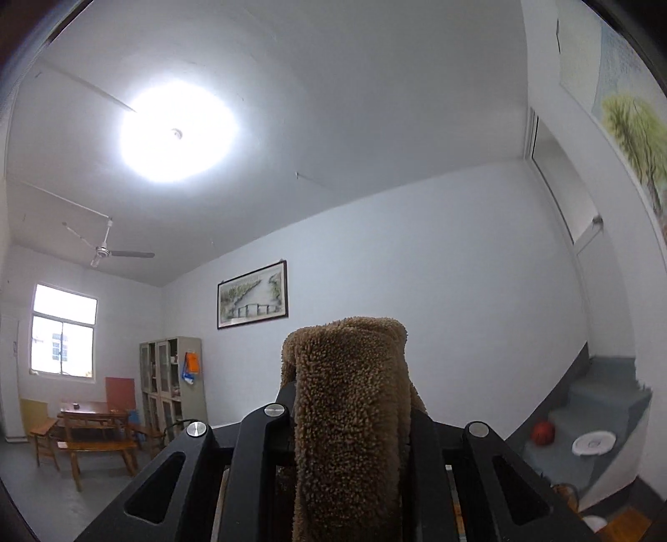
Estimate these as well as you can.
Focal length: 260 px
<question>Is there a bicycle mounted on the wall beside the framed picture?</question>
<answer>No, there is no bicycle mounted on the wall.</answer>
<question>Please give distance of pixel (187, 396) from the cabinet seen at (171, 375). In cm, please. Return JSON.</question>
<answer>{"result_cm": 45}</answer>
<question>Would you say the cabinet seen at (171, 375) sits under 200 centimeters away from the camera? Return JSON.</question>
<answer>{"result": false}</answer>
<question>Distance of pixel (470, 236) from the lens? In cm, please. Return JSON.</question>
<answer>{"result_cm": 204}</answer>
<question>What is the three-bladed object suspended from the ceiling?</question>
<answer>A ceiling fan.</answer>
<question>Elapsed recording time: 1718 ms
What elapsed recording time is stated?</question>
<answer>1718 ms.</answer>
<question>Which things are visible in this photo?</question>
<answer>The photo shows a brown fluffy cloth held by a black gripper, a framed picture, a cabinet, a ceiling fan, a bright ceiling light, a window, wooden furniture, and steps with a red ball and a white round object on them.</answer>
